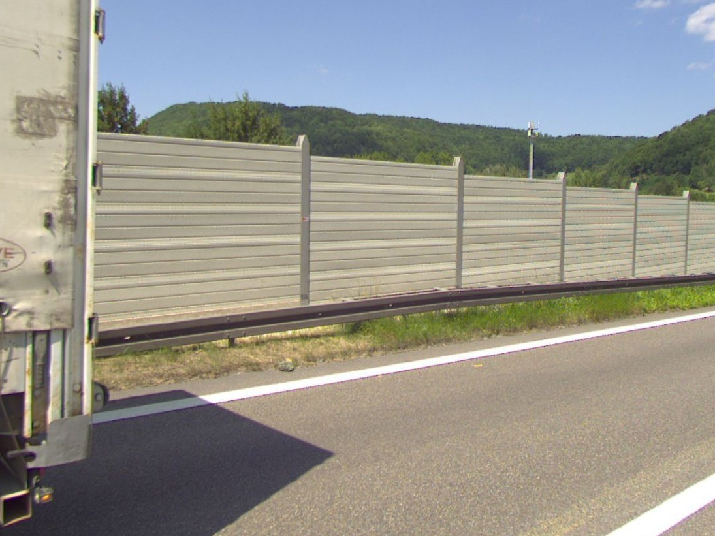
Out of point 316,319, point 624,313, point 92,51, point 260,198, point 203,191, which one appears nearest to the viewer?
point 92,51

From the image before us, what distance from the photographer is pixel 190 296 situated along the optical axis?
32.1 feet

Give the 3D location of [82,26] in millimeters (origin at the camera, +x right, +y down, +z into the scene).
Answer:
(-1105, -935, 2558)

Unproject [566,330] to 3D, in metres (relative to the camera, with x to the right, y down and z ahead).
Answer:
(3.61, 1.02, 11.26)

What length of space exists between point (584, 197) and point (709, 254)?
9.11 meters

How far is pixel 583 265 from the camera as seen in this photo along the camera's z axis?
1694 cm

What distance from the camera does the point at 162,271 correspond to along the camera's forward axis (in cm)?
946

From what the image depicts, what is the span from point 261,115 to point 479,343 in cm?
2920

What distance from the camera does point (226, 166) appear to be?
998cm

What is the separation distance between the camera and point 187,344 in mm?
7819

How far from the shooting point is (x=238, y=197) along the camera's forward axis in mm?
10157

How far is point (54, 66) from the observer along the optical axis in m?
2.50

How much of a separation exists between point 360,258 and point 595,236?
329 inches

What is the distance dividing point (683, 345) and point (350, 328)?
4954 millimetres

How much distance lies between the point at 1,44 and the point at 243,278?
8065 millimetres

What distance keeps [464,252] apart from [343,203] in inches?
138

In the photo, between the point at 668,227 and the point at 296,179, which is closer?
the point at 296,179

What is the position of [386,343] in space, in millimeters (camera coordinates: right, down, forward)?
(404, 990, 8999)

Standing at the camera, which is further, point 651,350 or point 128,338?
point 651,350

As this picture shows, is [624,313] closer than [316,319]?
No

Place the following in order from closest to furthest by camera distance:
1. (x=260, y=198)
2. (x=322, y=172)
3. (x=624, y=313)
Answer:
(x=260, y=198) → (x=322, y=172) → (x=624, y=313)

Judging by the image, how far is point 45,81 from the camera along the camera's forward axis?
2.48 metres

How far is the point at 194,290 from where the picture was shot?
9824 mm
